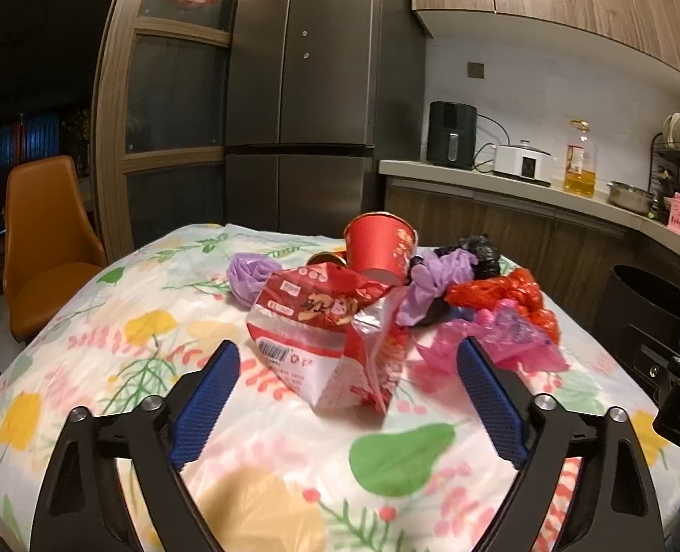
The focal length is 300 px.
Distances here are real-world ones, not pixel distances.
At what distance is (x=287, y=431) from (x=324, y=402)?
3.3 centimetres

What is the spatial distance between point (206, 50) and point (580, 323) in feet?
6.358

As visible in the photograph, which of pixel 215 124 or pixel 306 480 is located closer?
pixel 306 480

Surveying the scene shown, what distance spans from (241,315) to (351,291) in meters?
0.134

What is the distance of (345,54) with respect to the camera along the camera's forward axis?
30.47 inches

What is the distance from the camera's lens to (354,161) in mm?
912

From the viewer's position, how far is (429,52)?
3.861 feet

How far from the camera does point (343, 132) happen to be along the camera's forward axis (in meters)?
0.888

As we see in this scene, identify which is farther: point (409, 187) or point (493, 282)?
point (409, 187)

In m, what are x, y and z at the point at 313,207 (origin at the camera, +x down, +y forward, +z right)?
(-0.246, 1.046, -0.096)

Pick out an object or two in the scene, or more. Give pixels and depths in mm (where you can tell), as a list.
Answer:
- tabletop [85,324]
- red paper cup [381,247]: 286 mm

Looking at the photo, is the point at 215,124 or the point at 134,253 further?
the point at 215,124

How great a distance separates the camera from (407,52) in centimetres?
97.4

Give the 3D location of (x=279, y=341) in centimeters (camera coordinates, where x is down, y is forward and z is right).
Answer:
(5.4, 23.4, -5.0)

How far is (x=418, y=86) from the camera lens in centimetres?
117.5

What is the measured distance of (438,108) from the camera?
108.7 centimetres

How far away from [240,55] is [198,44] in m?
0.226

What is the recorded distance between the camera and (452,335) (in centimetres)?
21.4
